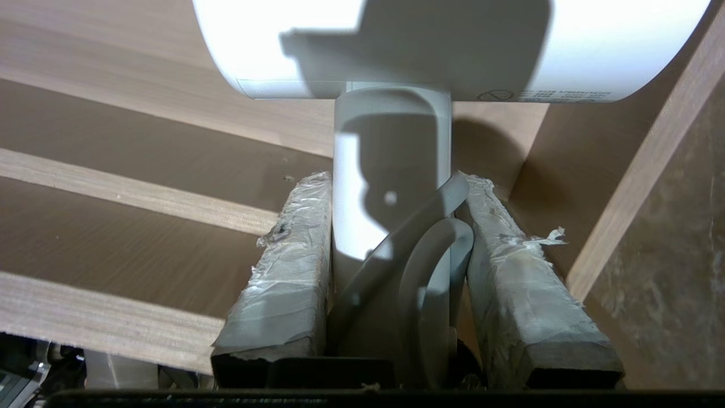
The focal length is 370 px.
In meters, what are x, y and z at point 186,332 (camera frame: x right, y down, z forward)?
(-0.080, 0.057, 0.164)

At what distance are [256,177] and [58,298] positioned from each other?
0.412 feet

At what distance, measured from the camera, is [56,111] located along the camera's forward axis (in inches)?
10.62

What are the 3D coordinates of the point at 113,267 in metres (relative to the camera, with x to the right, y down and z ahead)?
(-0.124, 0.031, 0.179)

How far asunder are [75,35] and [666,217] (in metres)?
0.47

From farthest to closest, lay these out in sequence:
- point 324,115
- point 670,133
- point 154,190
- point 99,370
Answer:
point 99,370 → point 324,115 → point 154,190 → point 670,133

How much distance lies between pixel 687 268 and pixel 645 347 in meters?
0.07

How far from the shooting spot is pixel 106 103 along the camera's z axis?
11.54 inches

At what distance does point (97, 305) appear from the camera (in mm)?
164

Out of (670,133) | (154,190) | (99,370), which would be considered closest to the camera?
(670,133)

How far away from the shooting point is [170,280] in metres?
0.18

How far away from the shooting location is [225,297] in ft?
0.58

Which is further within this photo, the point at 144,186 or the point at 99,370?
the point at 99,370

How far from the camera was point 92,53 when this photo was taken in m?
0.28

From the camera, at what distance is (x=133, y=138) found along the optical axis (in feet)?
0.85

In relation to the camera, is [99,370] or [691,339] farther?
[99,370]

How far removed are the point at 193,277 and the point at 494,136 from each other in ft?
0.76

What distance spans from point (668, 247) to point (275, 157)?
305 millimetres

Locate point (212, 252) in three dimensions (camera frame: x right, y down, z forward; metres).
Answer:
(-0.085, 0.026, 0.204)

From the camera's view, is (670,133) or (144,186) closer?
(670,133)

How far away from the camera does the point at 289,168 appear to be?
0.27 meters

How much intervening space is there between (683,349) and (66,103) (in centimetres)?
48.2

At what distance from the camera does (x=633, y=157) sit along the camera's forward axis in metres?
0.17
